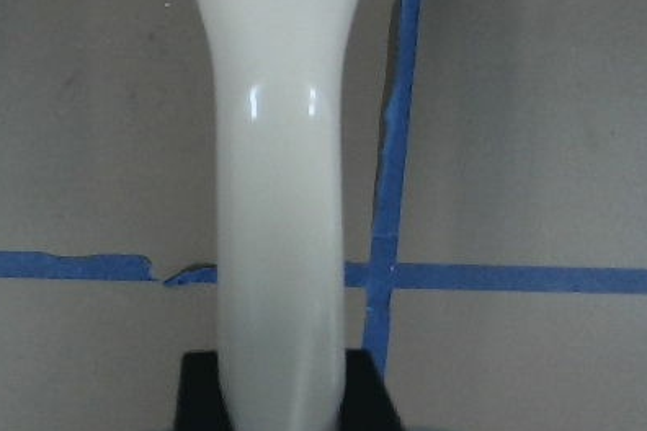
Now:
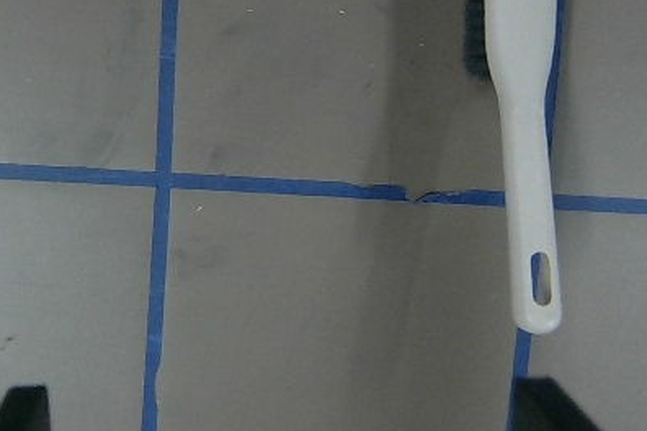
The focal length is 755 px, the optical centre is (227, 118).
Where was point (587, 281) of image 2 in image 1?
[465, 404]
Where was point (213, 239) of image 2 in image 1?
out of view
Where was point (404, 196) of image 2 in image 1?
[147, 274]
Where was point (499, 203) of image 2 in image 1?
hidden
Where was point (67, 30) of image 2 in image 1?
out of view
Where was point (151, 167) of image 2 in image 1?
out of view
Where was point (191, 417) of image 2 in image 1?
out of view
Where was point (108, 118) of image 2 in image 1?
out of view
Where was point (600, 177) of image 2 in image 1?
[487, 232]
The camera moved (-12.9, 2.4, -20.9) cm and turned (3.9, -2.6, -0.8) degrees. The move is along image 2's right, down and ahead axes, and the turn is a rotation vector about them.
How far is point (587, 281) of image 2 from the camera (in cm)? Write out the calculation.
Match in image 1: (465, 404)
Lens distortion: small
Without the rotation = (465, 404) rotated by (-3.9, 2.6, 0.8) degrees = (506, 473)
Disparity in y = 473 - 281 = 192 px
Pixels from centre = 473 - 118 = 355 px
Depth = (focal length * move down - pixels from centre * move ahead) / disparity = (755 * 2.4 - 355 * (-20.9)) / 192 = (1812 - (-7419.5)) / 192 = 9231.5 / 192 = 48.1 cm
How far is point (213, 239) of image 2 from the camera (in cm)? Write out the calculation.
Match in image 1: out of view, so can't triangulate
Depth ~ 47.7 cm
